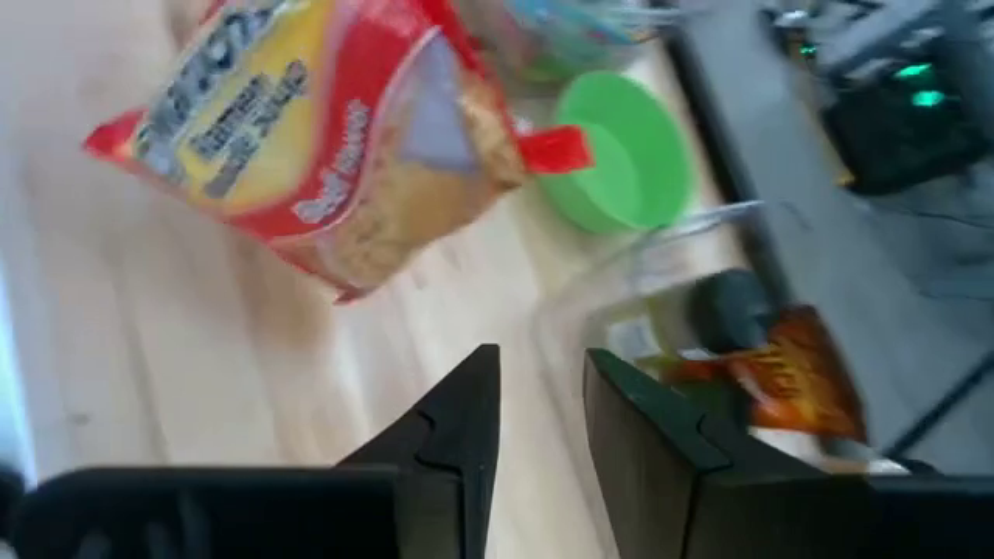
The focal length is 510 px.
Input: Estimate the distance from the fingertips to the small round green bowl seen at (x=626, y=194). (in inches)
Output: Around 12.3 inches, I'd say.
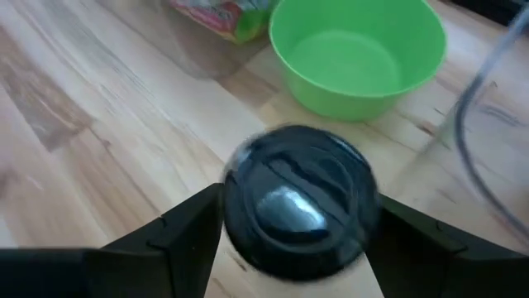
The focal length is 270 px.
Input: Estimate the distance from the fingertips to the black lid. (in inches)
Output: Around 1.3 inches, I'd say.
